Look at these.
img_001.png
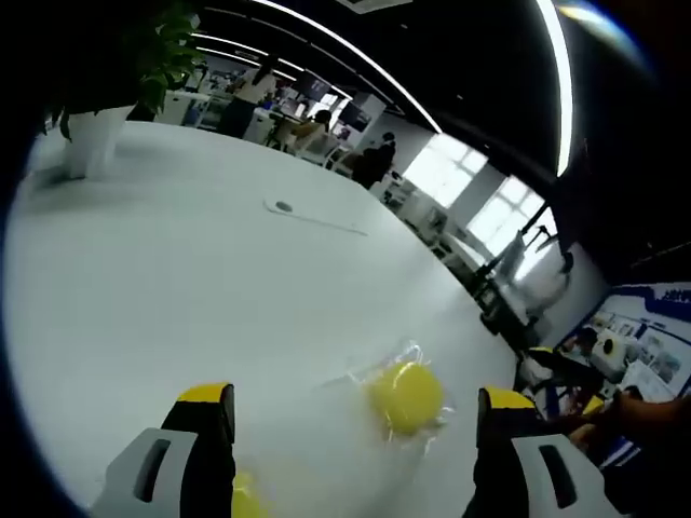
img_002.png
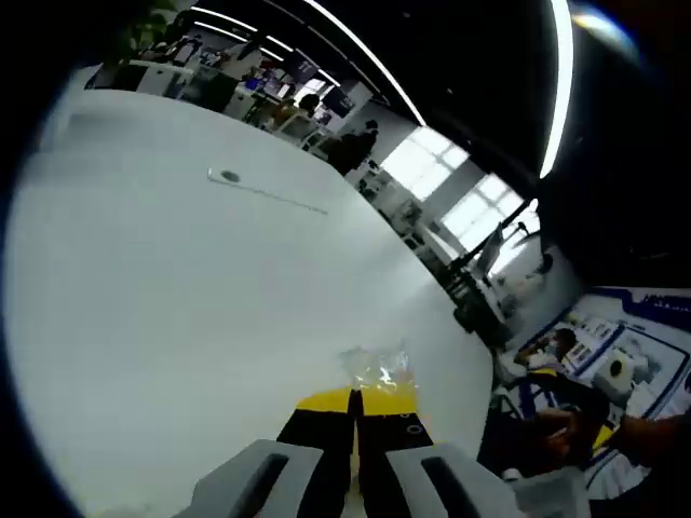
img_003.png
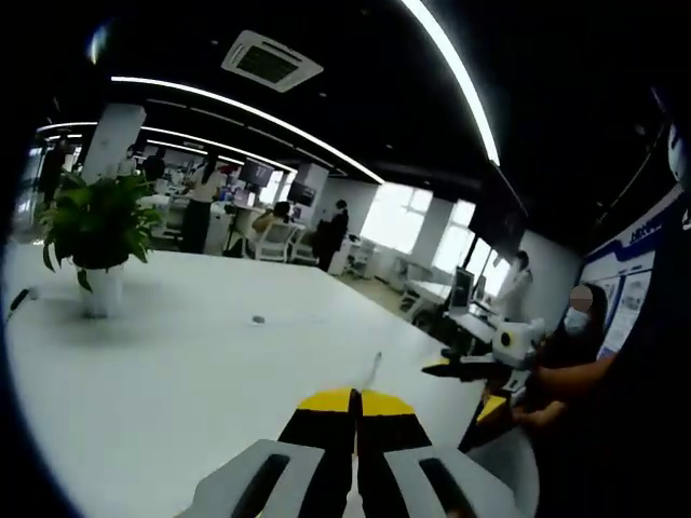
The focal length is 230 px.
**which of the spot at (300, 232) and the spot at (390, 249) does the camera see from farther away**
spot at (390, 249)

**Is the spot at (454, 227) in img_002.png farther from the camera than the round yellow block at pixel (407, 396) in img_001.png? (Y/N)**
Y

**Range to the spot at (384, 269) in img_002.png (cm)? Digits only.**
55

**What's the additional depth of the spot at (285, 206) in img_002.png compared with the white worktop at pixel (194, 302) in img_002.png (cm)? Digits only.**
25

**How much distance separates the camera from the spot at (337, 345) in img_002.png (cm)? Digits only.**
26

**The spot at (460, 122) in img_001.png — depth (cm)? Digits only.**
327

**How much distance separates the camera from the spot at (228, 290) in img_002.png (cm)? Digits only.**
20

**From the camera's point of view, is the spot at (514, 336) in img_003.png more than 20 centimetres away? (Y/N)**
Y

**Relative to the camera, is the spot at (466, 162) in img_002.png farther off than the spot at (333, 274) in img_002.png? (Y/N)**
Y

